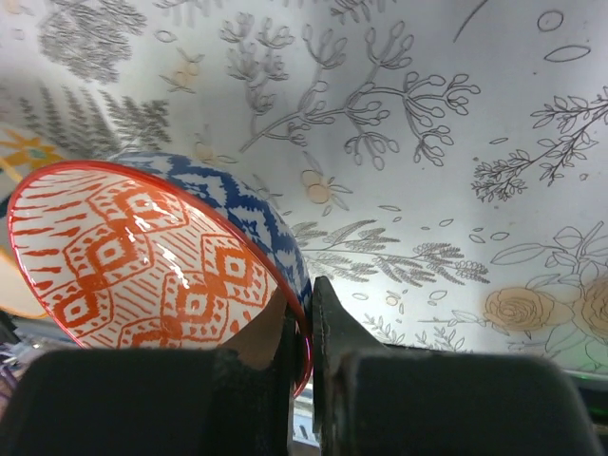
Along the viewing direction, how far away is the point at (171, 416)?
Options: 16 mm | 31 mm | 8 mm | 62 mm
31 mm

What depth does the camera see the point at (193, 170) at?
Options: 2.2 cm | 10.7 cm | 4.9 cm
10.7 cm

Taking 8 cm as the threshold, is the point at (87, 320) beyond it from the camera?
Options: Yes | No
Yes

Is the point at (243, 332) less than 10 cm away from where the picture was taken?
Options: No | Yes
Yes

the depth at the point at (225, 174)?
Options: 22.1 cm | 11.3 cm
11.3 cm

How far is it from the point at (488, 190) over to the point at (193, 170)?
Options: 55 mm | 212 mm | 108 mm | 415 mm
108 mm

